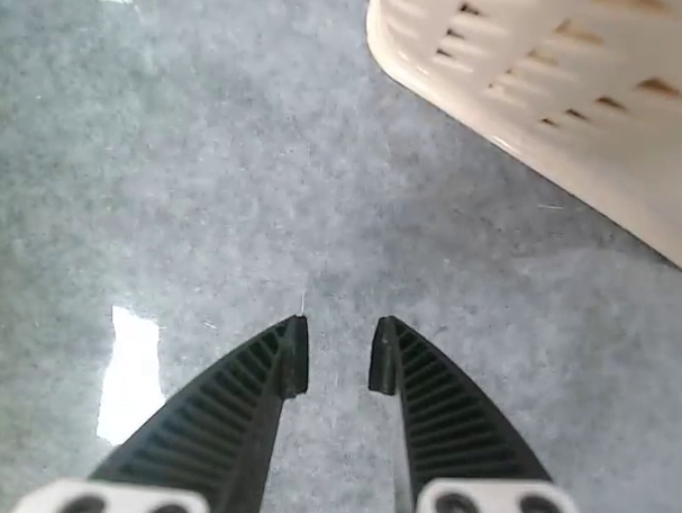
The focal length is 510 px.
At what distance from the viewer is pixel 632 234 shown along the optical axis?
6.33 inches

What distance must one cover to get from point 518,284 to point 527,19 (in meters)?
0.10

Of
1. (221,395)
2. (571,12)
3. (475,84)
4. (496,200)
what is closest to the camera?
(571,12)

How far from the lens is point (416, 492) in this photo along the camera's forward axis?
0.08m

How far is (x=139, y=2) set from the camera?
16.0cm

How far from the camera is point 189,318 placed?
17.1 centimetres

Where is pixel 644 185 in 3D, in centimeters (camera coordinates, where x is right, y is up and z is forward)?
(7.4, 1.8, 12.3)

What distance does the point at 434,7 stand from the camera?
100 mm

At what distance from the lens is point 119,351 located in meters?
0.17

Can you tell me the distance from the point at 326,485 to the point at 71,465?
3.50 inches

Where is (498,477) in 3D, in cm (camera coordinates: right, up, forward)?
(2.5, -3.5, 8.0)

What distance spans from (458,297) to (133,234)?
0.358 ft

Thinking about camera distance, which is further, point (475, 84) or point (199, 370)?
point (199, 370)

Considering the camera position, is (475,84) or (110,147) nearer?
(475,84)

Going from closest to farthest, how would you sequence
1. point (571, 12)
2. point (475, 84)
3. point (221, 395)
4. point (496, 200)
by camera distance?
point (571, 12)
point (221, 395)
point (475, 84)
point (496, 200)

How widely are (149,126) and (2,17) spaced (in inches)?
2.30

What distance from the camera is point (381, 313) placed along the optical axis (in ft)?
0.55

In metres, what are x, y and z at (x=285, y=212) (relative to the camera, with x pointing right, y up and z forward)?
(-0.018, 0.014, 0.165)

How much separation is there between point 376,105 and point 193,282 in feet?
0.27

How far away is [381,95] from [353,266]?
0.181 feet

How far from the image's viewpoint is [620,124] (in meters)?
0.10

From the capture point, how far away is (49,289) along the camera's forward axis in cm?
17.2
